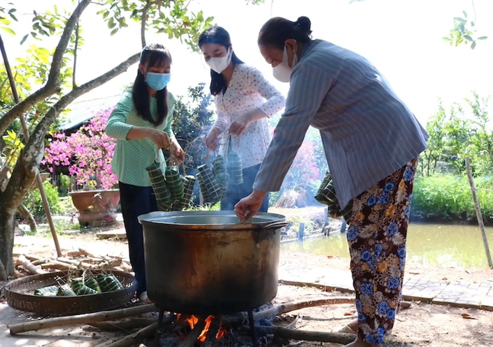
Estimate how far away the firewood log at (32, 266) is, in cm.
411.7
